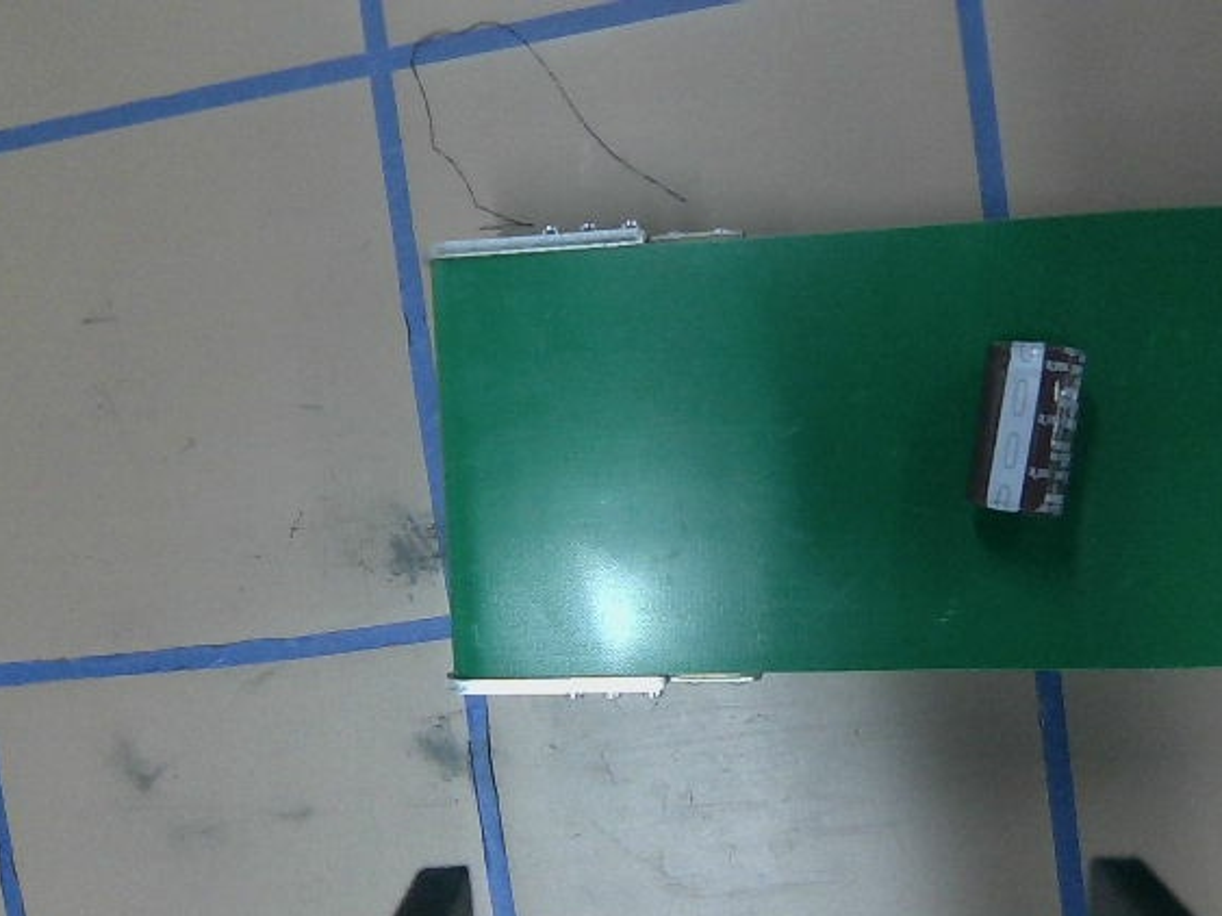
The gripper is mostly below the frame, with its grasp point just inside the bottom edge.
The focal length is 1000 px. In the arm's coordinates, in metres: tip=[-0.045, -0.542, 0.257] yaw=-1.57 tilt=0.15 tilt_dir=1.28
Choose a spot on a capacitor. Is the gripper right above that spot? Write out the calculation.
Capacitor: at (1023, 456)
Going straight down, the gripper lands at: (806, 657)
Error right in the picture ≈ 0.068 m
Error up in the picture ≈ 0.068 m
Picture right, in the arm's axes = (cos(yaw), sin(yaw)) = (cos(-1.57), sin(-1.57)) = (0.001, -1.000)
Picture up, in the arm's axes = (-sin(yaw), cos(yaw)) = (1.000, 0.001)
Move = error right × picture right + error up × picture up = 0.068 × (0.001, -1.000) + 0.068 × (1.000, 0.001) = (0.068, -0.068) m
New position = tip + move = (-0.045, -0.542) + (0.068, -0.068) = (0.023, -0.610) m
Length of the move = √(0.068² + (-0.068)²) = 0.096 m
Lined up (within 0.02 m)? 0.096 ≥ 0.02, so no
